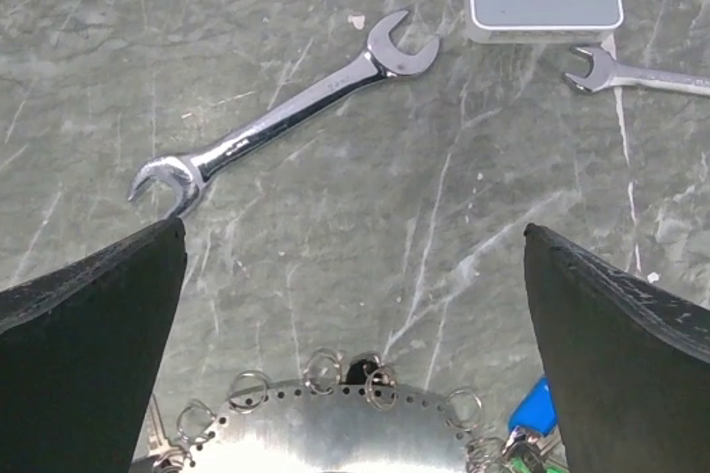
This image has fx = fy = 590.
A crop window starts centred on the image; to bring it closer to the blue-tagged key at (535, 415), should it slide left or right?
Right
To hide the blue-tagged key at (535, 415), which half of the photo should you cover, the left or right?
Right
